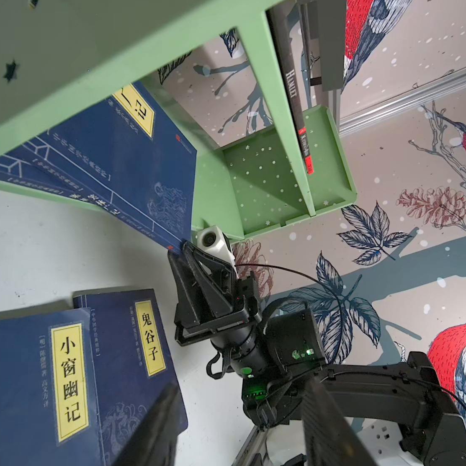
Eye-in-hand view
Horizontally in the image, which side of the gripper is the bottom navy book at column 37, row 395 on?
Answer:
left
Hey, can you tell whether the gripper is left or right of the yellow label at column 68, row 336 in this picture?
Answer:
right
Hey, if I nudge the gripper 0.05 m forward, are the fingertips going to end up past the bottom navy book?
Answer:
no
Gripper should approach the bottom navy book. Up or down in the image?
Answer:
down
